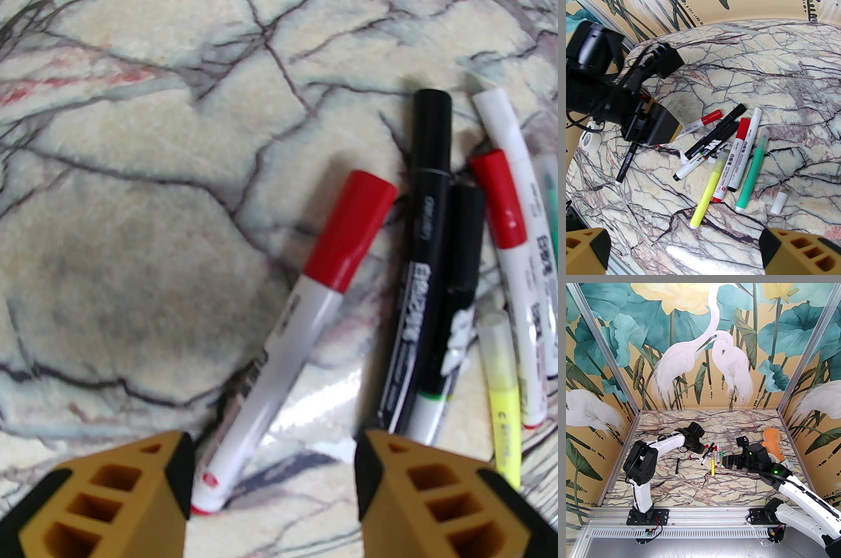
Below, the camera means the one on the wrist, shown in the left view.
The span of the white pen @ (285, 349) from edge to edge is 1.4 cm.
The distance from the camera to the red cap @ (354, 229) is 10.9 cm.
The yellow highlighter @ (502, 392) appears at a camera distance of 13.1 cm.
